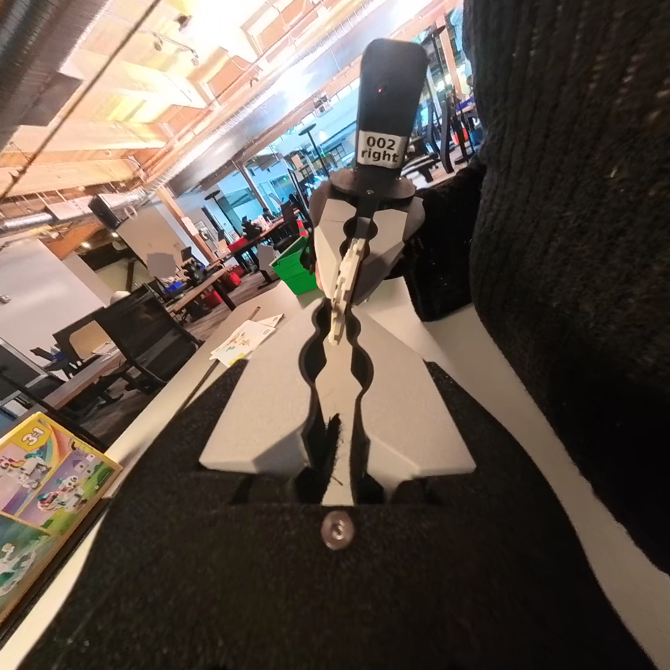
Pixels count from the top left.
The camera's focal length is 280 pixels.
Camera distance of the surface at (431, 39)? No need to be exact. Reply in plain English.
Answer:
That's 441 cm.
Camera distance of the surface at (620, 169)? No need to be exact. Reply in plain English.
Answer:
That's 10 cm.
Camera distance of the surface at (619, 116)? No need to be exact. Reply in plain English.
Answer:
That's 9 cm.
